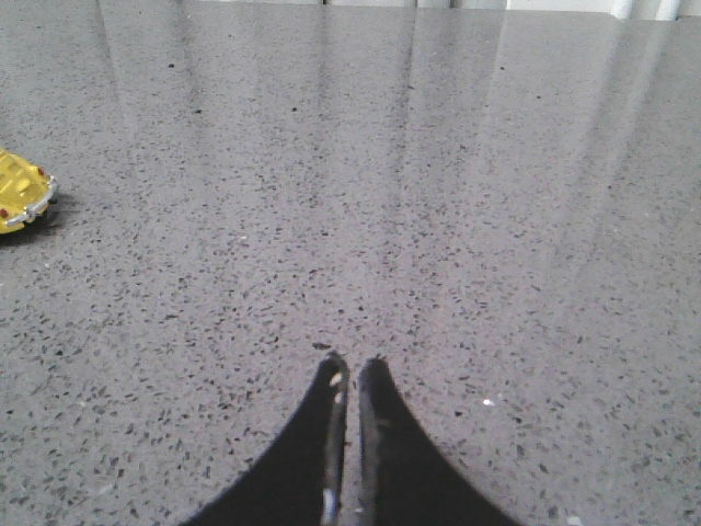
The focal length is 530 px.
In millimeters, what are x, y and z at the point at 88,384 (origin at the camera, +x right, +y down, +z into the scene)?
(-83, 41, 169)

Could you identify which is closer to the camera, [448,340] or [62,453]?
[62,453]

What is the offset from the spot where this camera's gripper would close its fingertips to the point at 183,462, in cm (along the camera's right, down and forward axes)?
(-4.8, 2.6, 3.2)

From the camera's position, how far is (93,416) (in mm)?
160

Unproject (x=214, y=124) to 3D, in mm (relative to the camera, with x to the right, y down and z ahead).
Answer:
(-86, -78, 329)

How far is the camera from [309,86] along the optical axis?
0.39 m

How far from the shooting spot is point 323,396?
0.09 meters

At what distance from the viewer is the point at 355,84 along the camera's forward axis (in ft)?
1.28

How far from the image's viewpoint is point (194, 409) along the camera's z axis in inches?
6.42

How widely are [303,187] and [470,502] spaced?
218 millimetres

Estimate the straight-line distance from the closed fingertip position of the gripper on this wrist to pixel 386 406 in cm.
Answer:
2.7

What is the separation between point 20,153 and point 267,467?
28.4cm

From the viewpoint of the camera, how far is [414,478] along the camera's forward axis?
71 millimetres

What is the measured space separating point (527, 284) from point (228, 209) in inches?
5.43

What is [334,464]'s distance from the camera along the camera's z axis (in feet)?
0.30

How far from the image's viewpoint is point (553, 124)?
34.5cm

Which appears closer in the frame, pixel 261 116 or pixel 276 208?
pixel 276 208

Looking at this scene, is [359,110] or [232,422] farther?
[359,110]

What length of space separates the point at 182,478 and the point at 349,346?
66 millimetres

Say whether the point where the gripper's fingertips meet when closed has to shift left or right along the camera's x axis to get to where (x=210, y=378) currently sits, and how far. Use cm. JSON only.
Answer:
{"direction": "left", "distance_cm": 4.7}

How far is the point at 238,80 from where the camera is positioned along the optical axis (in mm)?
389

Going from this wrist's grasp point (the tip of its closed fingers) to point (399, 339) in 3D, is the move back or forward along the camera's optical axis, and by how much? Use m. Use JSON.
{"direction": "forward", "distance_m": 0.072}

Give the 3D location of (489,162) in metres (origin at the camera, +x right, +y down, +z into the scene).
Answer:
(0.075, -0.050, 0.299)

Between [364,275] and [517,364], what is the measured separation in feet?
0.22

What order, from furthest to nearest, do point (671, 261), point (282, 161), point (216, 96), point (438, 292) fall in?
point (216, 96) > point (282, 161) > point (671, 261) > point (438, 292)

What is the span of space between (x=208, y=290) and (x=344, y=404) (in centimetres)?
11.8

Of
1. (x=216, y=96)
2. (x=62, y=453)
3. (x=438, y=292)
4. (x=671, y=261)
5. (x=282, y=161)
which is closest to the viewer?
(x=62, y=453)
